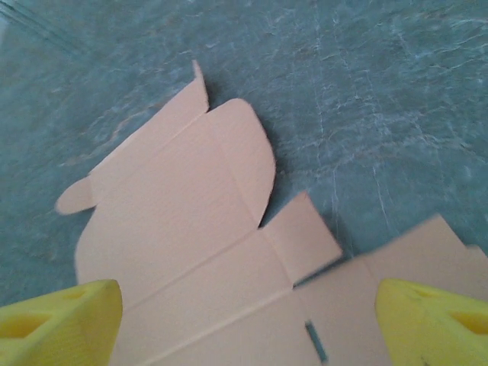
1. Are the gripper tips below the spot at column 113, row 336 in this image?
No.
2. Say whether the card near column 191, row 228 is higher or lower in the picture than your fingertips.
Higher.
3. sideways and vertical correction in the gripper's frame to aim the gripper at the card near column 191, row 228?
Left 0.040 m and down 0.052 m.
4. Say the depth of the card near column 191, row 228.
Around 0.214 m.
